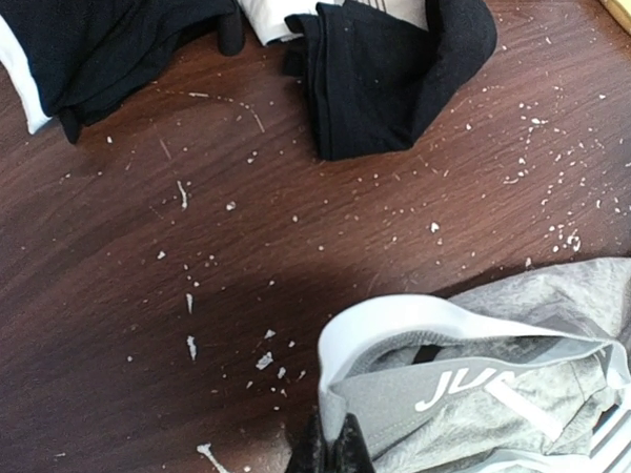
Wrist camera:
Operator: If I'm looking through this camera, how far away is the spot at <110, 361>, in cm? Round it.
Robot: approx. 16 cm
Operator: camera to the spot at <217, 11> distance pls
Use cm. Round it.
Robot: approx. 16 cm
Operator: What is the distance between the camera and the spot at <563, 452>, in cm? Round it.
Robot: approx. 15 cm
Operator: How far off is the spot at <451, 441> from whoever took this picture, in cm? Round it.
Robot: approx. 14 cm
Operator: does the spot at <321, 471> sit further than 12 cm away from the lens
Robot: no
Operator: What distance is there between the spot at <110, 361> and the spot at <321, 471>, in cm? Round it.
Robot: approx. 14 cm
